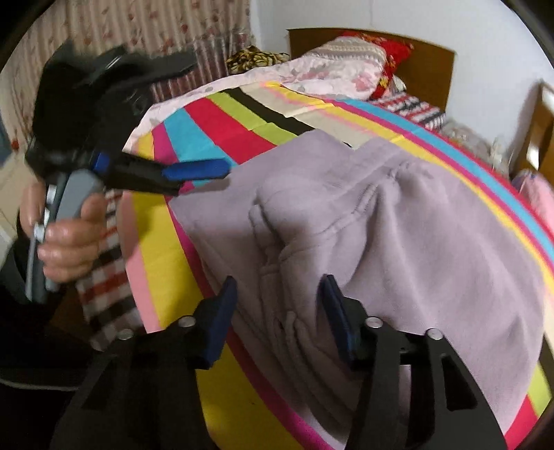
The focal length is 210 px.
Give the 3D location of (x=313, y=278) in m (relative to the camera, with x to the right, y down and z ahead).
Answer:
(0.019, 0.026, 0.111)

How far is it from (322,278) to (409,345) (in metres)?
0.059

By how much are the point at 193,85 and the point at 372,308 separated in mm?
2183

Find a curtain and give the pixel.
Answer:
(138,31)

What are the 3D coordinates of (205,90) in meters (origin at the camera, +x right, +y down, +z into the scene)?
(-0.394, -0.758, 0.935)

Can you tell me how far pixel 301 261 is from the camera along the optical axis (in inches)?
4.67

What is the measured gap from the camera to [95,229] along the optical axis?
0.113m

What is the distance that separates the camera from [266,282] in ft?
0.424

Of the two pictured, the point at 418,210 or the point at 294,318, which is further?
the point at 418,210

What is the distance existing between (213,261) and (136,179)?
0.309ft

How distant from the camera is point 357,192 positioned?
164mm

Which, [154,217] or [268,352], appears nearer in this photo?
[268,352]

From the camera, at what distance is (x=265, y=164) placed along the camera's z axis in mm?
216

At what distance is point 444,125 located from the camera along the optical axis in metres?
0.845

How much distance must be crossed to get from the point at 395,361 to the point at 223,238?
14.4 centimetres

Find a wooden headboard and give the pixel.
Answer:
(429, 62)

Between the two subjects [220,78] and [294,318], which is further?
[220,78]

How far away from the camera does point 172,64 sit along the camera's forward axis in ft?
0.191

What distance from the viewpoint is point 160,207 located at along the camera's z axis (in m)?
0.223
